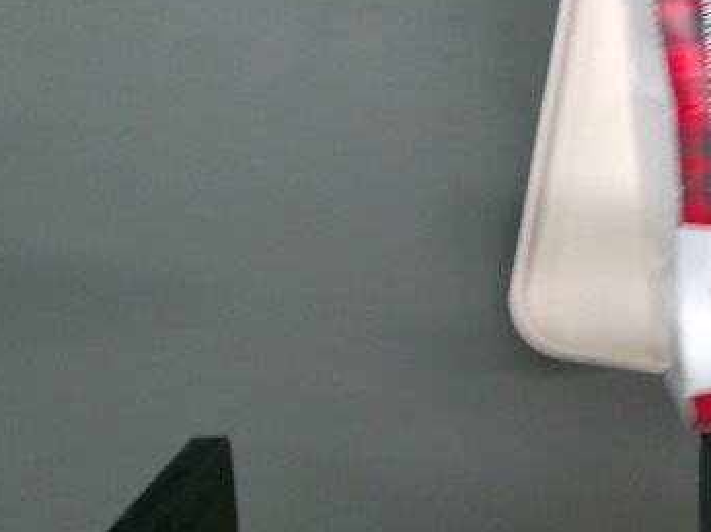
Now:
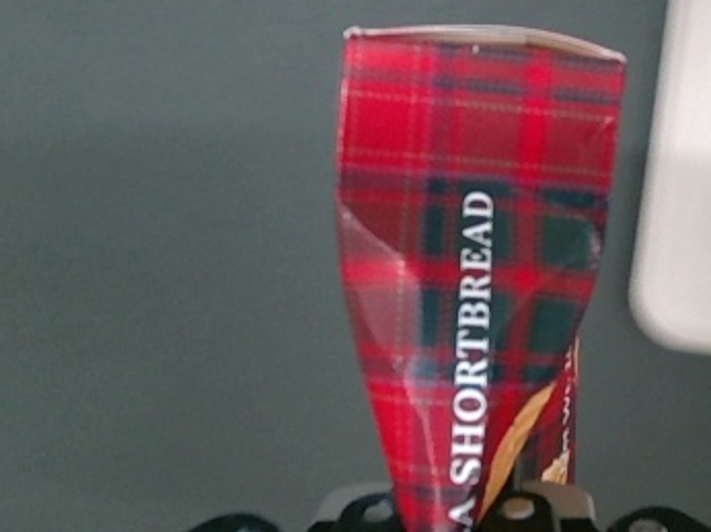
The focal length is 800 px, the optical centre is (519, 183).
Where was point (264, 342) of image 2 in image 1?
[73, 354]
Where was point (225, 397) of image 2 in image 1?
[21, 422]
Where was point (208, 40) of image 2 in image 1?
out of view
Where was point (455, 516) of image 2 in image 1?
moved
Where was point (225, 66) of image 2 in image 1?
[29, 21]
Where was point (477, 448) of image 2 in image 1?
moved
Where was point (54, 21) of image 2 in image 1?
out of view
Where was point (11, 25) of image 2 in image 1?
out of view
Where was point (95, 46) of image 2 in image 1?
out of view
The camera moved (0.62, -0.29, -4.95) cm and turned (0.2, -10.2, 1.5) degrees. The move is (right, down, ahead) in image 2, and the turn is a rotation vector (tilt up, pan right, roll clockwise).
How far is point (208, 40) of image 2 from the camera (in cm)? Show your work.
Same point in image 1: out of view, so can't triangulate
Depth by eye: about 47.2 cm
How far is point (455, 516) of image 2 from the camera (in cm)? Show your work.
Same point in image 1: it moved, so can't triangulate
Depth by eye: about 11.2 cm
